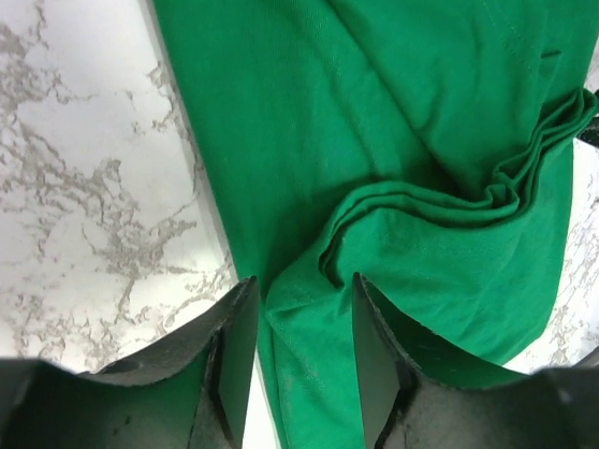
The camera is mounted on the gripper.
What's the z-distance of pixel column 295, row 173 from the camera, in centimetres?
16.5 centimetres.
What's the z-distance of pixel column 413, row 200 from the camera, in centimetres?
18.1 centimetres.
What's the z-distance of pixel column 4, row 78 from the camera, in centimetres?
11.3 centimetres.
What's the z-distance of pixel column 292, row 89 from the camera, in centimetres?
14.7 centimetres.
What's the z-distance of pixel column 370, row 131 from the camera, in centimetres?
17.0 centimetres.
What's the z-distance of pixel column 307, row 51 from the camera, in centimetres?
14.3 centimetres.
